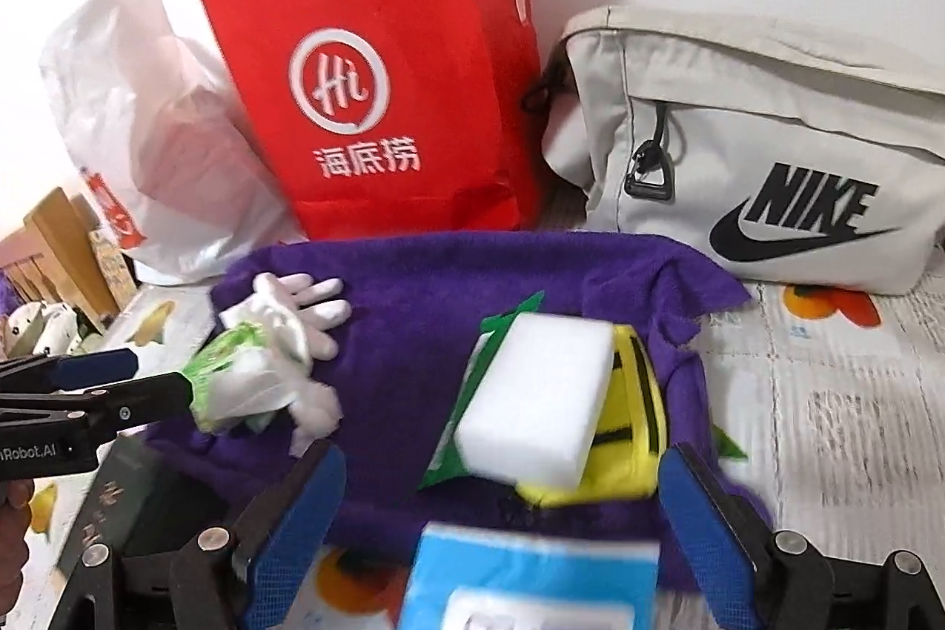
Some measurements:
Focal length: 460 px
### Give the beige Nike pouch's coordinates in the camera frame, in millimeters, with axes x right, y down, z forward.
(180, -104, 221)

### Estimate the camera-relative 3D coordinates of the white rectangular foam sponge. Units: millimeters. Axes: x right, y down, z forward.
(10, 41, 176)

